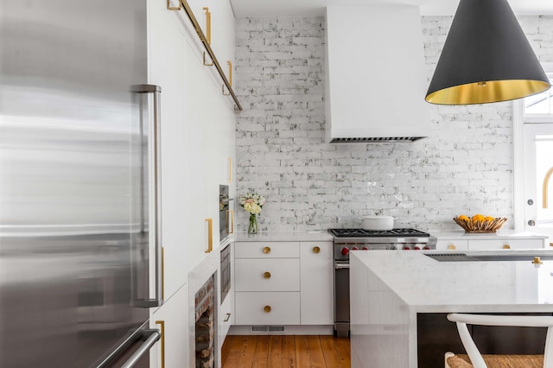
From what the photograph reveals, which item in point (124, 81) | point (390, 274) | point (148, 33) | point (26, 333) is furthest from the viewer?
point (390, 274)

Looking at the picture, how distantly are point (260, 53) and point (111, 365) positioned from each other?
11.9 feet

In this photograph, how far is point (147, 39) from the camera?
132 centimetres

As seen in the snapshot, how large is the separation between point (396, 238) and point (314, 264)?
73 centimetres

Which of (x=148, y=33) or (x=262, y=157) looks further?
(x=262, y=157)

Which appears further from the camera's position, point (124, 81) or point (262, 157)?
point (262, 157)

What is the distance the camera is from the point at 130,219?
3.53ft

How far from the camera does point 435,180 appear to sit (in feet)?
13.5

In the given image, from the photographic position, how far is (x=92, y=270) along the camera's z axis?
0.86 m

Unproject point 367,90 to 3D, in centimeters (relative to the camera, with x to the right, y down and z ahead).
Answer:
(81, -84, 368)

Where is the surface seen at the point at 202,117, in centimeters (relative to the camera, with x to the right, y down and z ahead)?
(-41, -37, 228)

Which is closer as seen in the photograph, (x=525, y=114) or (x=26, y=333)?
(x=26, y=333)

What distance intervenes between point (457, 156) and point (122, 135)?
379cm

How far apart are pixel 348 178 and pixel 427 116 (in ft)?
3.08

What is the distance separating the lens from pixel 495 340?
1630 mm

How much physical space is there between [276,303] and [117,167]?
2.85 m

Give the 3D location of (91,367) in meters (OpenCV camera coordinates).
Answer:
(-0.39, 0.38, 0.86)

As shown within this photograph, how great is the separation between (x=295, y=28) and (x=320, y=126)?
3.31ft

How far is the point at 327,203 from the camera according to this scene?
410 cm

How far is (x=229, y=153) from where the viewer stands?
3.55 metres

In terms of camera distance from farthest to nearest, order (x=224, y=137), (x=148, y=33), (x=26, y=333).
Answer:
(x=224, y=137), (x=148, y=33), (x=26, y=333)

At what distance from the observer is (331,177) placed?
411 cm

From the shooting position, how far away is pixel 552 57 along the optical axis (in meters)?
4.12
